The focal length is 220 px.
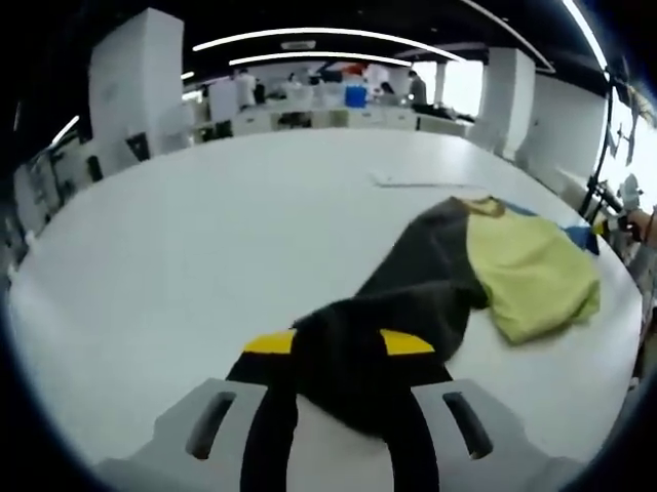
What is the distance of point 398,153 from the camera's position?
556 millimetres

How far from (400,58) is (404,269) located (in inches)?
278.81

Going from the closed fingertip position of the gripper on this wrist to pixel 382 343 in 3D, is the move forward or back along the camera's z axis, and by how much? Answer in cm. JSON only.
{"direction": "back", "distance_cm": 3.1}

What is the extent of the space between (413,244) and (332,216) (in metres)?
0.113

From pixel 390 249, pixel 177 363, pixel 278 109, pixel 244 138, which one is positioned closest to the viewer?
pixel 177 363

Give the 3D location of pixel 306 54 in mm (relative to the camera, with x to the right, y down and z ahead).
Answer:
(-856, -5287, 4449)

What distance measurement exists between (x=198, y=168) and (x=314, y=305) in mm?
528

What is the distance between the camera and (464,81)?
11.906 ft

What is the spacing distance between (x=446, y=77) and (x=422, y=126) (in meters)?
3.267

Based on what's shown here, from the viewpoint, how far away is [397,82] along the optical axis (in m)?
4.942

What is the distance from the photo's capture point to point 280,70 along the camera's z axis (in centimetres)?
465.3

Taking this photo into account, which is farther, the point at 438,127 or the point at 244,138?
the point at 438,127

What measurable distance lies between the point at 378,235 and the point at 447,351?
0.521 ft

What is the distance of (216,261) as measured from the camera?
0.217 metres

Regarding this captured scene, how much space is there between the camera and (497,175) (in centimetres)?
50.6

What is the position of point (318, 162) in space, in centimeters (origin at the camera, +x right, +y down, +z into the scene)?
(-4.0, -17.6, 46.5)

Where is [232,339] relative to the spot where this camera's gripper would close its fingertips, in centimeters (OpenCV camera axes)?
(-8.2, 3.0, 2.5)

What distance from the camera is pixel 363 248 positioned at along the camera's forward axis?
24.1 cm

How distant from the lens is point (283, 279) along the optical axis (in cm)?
20.4

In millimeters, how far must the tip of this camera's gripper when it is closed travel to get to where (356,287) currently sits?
77

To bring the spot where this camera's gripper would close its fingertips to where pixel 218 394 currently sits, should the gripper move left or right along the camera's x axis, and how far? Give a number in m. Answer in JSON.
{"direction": "left", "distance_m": 0.037}

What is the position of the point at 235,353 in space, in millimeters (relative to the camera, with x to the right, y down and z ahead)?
(-79, 87, 140)

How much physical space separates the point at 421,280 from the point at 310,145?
538 millimetres

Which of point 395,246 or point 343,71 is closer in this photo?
point 395,246

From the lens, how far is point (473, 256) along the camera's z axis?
22.1 centimetres

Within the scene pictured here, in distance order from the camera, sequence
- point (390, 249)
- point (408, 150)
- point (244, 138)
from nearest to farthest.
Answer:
point (390, 249), point (408, 150), point (244, 138)

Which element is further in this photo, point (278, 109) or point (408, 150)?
point (278, 109)
